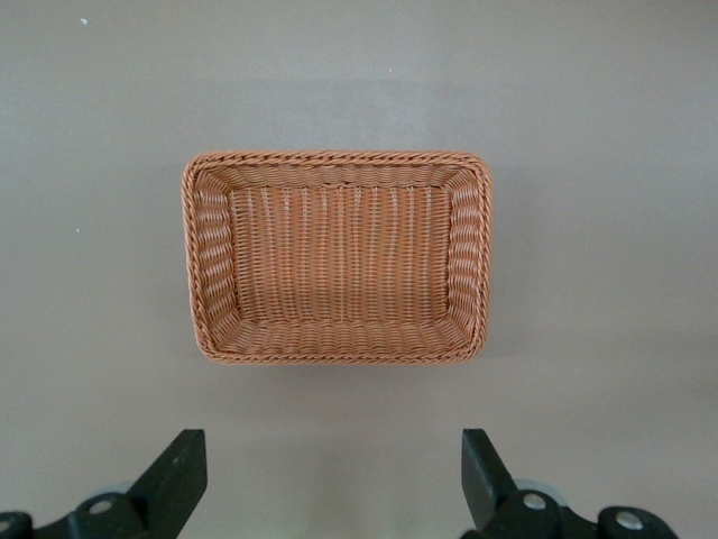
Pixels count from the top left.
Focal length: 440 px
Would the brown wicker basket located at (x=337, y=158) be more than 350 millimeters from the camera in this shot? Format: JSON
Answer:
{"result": true}
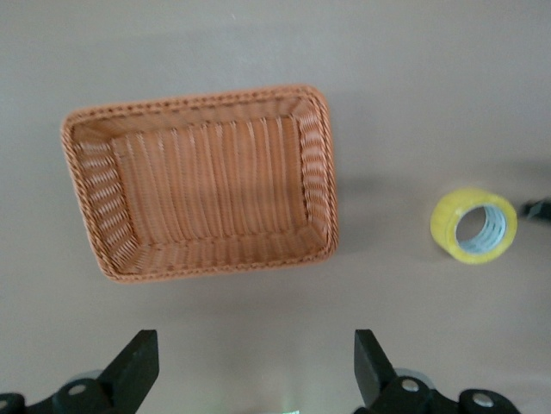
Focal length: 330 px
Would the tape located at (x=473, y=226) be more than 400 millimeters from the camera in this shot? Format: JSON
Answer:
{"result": true}
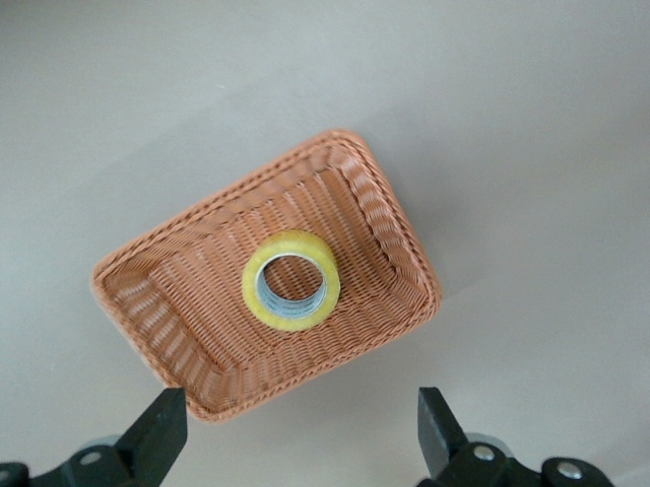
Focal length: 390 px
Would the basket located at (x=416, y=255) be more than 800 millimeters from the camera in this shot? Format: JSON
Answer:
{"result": false}
